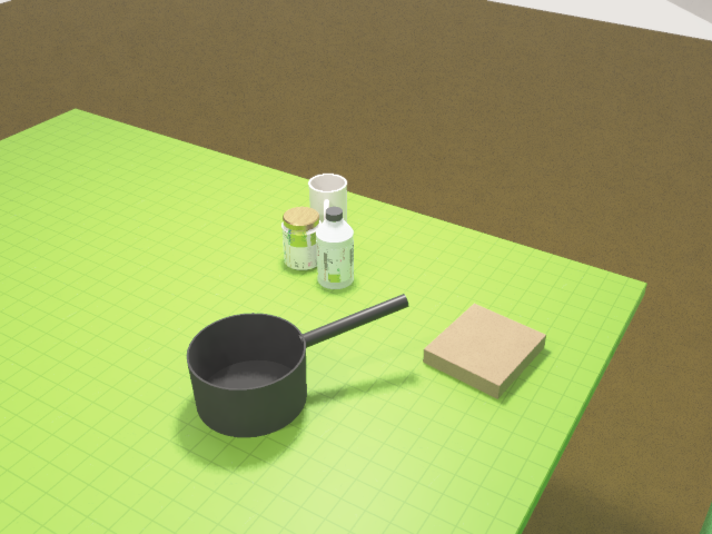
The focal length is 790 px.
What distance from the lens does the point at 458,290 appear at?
4.645 ft

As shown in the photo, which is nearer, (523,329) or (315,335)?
(315,335)

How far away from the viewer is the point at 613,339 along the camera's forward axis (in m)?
1.30

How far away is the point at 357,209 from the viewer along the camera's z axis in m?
1.66

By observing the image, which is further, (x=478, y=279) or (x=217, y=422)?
(x=478, y=279)

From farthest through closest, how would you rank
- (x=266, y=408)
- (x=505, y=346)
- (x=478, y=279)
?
1. (x=478, y=279)
2. (x=505, y=346)
3. (x=266, y=408)

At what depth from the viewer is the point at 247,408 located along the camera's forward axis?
1096 mm

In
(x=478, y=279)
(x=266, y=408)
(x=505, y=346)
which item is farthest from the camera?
(x=478, y=279)

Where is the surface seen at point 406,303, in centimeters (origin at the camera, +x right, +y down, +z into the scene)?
(7.7, 5.5, 119.3)

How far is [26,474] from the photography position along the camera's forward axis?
42.59 inches

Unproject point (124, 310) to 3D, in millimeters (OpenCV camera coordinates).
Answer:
(-398, 76, 1376)

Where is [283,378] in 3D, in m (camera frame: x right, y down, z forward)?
(-0.100, 0.154, 1.092)

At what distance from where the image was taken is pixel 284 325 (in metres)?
1.20

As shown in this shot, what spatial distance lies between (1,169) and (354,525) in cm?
125.1

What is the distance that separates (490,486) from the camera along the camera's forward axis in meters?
1.05

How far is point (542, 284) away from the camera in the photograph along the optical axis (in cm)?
143.1

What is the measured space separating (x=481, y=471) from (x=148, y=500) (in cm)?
44.4

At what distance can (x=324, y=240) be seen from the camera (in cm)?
136.9

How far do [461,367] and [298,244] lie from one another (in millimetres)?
400

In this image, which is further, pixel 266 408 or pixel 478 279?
pixel 478 279

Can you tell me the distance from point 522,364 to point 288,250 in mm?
483

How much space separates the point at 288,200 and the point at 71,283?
0.47 meters

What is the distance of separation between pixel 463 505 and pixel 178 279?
693 mm
